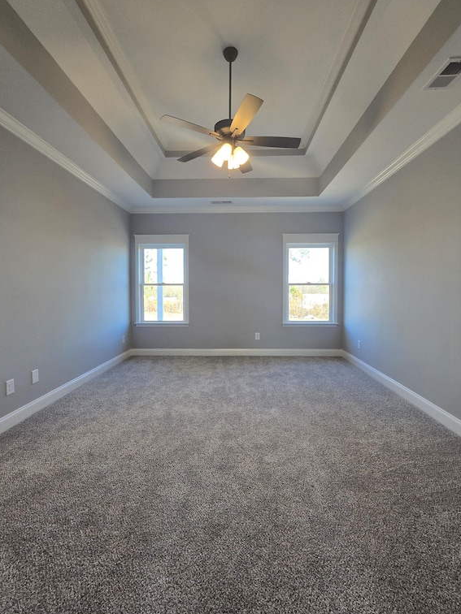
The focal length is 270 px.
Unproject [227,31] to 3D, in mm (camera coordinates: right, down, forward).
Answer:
(-27, -2129, 2077)

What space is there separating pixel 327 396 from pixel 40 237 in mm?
3461

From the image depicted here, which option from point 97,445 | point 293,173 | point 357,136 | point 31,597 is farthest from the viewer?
point 293,173

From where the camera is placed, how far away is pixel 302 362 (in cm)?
453

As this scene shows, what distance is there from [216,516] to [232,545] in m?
0.18

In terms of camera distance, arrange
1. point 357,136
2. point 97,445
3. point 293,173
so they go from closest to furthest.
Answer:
point 97,445 < point 357,136 < point 293,173

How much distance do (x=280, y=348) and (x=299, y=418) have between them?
2.42 metres

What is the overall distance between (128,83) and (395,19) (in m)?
2.22

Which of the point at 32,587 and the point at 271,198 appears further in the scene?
the point at 271,198

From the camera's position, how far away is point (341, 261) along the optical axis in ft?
16.1

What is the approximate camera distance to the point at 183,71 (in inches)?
96.8

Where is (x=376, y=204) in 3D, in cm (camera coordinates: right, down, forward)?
(196, -138, 368)

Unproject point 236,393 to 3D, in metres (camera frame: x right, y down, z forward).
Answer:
(0.06, 1.00, 3.20)

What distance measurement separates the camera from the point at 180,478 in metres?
1.74

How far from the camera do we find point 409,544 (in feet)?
4.28

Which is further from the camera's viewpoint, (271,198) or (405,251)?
(271,198)

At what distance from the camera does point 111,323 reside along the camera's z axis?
4.26m

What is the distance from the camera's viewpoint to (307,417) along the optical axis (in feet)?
8.55

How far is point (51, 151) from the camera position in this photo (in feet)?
9.07

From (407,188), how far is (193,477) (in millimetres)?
3446

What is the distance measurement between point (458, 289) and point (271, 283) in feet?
9.46

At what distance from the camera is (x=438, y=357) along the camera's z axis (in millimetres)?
2575
